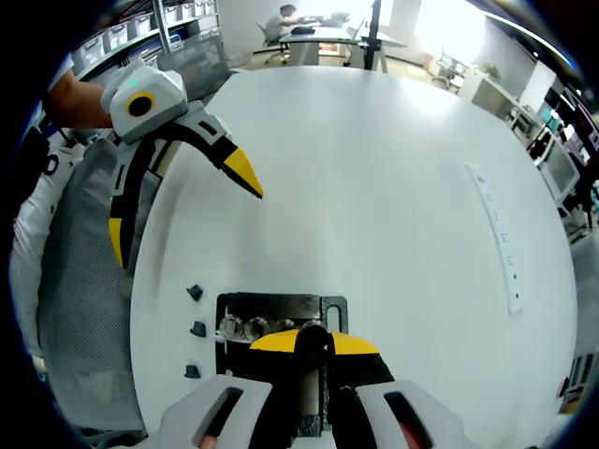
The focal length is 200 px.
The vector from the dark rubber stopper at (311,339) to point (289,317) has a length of 37 mm.
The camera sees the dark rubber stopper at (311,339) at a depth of 118 mm.
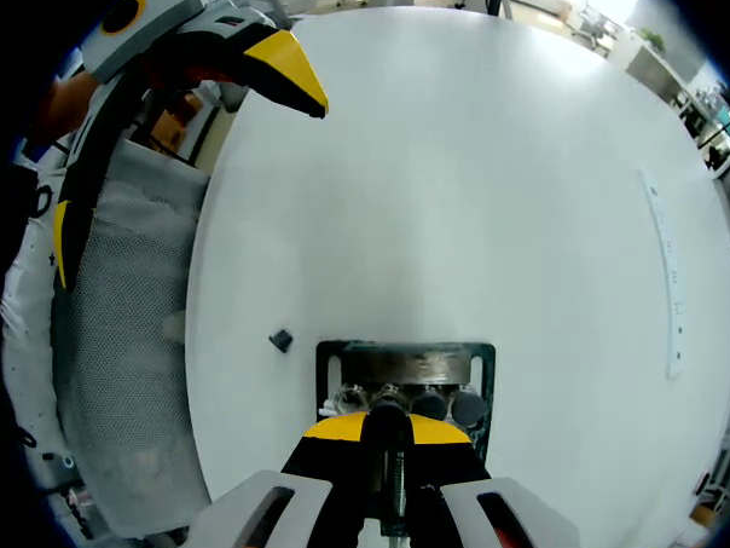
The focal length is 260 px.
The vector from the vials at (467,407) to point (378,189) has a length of 183 mm.
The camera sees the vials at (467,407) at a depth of 115 mm.
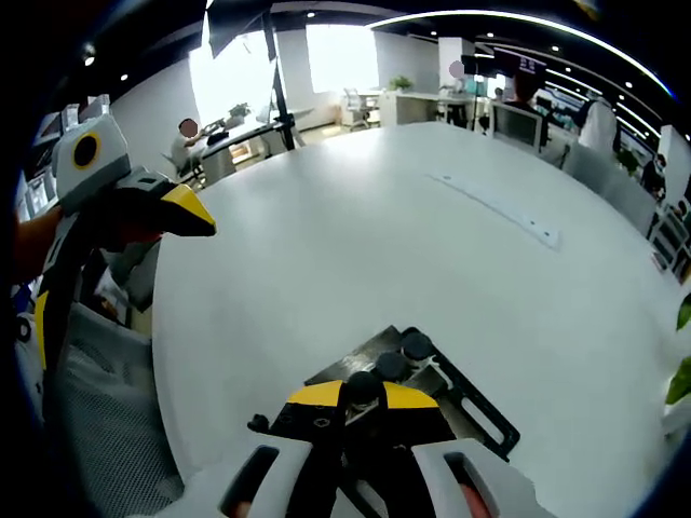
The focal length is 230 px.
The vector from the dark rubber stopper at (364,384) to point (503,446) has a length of 142 mm.
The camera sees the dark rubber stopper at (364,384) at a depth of 120 mm.
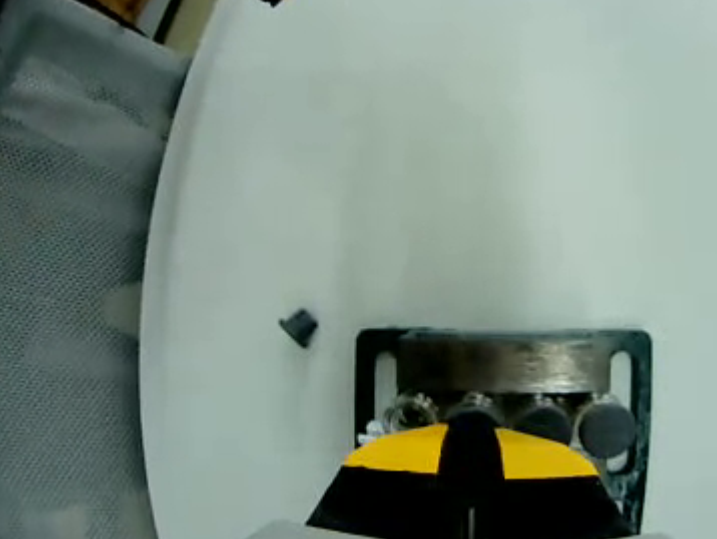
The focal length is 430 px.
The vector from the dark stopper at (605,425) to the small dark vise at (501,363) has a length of 44 mm.
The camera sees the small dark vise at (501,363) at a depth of 144 mm.
